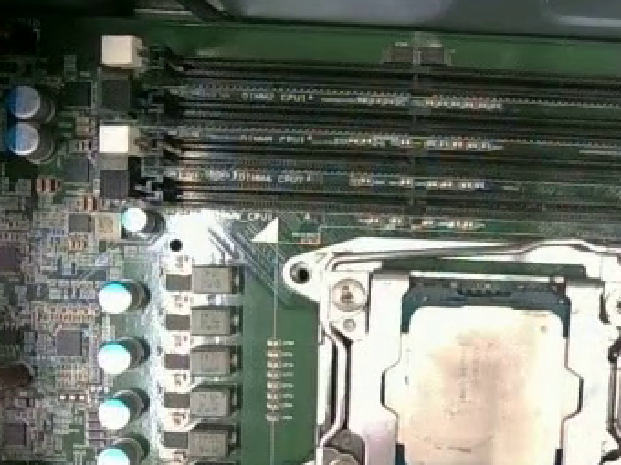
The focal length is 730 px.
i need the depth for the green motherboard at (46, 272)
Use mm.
~197 millimeters
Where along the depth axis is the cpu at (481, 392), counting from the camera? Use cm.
~17.7 centimeters
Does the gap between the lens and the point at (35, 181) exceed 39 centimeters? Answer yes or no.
no
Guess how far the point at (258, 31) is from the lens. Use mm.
~194 millimeters
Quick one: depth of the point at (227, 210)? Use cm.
~19.3 centimeters
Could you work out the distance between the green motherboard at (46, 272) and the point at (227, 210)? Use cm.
~4.9 centimeters
